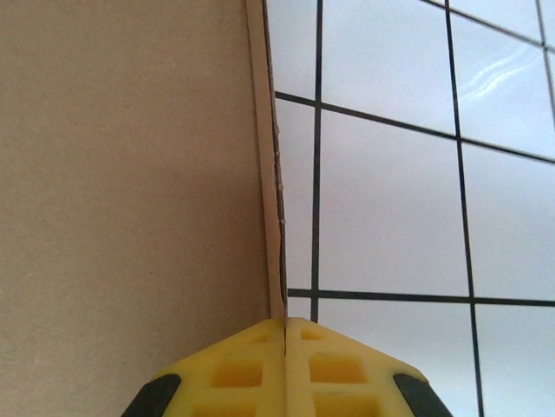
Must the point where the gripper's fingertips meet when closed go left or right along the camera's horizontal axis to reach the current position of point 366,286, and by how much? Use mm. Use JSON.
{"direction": "right", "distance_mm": 43}

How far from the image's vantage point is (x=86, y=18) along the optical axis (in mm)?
153

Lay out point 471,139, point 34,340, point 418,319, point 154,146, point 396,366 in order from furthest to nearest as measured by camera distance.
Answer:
point 471,139 → point 418,319 → point 154,146 → point 34,340 → point 396,366

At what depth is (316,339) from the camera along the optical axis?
0.08 meters

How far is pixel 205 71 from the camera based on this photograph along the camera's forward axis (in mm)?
167

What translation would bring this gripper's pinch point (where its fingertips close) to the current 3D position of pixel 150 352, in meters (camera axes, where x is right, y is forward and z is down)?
(-0.052, 0.042, 0.021)

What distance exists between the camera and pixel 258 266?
157mm

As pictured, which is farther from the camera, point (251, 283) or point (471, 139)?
point (471, 139)

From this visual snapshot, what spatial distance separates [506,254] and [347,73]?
14.9cm

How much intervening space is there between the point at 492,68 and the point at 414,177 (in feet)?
0.40

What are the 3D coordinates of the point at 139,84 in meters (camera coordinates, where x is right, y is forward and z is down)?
(-0.063, 0.155, -0.058)

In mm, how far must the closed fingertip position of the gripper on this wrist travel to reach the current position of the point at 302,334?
14

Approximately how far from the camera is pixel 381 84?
205mm

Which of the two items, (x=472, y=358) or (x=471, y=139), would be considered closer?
(x=472, y=358)

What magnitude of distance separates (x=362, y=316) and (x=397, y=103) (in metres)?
0.13

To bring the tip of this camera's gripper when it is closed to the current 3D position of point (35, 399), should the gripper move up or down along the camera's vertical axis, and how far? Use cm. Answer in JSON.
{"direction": "down", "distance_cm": 3.1}

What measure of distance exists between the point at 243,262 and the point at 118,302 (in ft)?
0.17

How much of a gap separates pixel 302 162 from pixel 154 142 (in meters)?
0.07

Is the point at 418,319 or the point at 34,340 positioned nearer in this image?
the point at 34,340

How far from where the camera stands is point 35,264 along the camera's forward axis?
5.03 inches

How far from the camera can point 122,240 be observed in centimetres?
14.0

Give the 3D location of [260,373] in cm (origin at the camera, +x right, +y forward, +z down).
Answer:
(-0.3, 6.7, 3.2)

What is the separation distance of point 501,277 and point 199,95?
0.20 metres

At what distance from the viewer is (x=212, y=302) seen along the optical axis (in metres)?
0.15

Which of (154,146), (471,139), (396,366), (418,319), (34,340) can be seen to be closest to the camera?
(396,366)

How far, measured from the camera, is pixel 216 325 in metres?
0.14

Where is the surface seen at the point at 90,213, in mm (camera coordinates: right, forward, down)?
(-75, 138, 0)
